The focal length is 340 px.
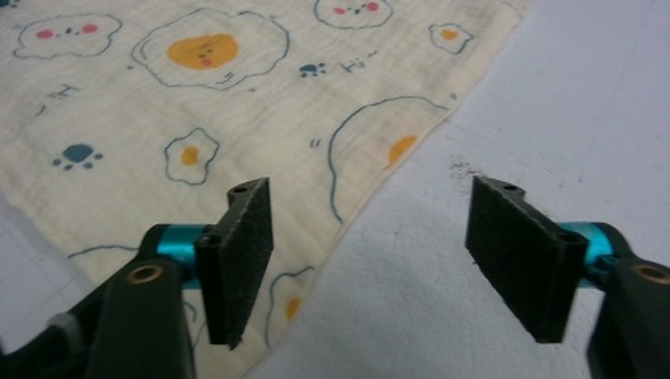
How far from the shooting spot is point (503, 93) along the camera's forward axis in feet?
0.604

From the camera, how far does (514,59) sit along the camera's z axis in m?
0.200

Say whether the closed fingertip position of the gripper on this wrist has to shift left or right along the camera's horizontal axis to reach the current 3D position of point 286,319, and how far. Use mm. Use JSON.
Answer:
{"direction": "left", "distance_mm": 25}

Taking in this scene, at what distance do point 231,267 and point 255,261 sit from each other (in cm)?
1.5

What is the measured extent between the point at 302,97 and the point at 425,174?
7.5 centimetres

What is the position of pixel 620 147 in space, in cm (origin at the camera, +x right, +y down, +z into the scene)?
(13.8, -2.0, 16.5)

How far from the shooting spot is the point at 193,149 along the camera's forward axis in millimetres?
159

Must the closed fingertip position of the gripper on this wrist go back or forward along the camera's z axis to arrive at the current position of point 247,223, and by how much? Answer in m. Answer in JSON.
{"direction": "back", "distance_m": 0.029}

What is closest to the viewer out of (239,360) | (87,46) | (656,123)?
(239,360)

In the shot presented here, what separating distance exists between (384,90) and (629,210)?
0.123m

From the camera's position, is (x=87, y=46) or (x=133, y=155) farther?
(x=87, y=46)

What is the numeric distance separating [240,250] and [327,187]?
7.5 cm

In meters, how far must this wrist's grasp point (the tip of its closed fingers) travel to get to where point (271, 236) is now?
0.032

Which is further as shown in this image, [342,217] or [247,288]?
[342,217]

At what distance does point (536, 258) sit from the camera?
0.237 feet

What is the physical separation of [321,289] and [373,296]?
0.019 meters

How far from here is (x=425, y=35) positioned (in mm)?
211

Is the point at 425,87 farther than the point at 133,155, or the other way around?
the point at 425,87

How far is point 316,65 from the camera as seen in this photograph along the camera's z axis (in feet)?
0.634

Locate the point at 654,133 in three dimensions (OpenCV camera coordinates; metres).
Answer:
(0.160, -0.028, 0.171)

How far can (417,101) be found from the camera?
0.587 ft

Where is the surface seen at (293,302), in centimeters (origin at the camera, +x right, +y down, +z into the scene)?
(-1.5, 4.0, 12.2)

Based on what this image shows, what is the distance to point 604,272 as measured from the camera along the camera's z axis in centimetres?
6.6

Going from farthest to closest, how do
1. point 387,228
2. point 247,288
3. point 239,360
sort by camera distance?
point 387,228 > point 239,360 > point 247,288

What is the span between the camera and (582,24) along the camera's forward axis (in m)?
0.222

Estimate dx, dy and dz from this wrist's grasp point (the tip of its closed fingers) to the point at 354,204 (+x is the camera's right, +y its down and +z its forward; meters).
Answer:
(0.000, 0.000, 0.032)

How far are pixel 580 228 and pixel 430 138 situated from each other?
0.096m
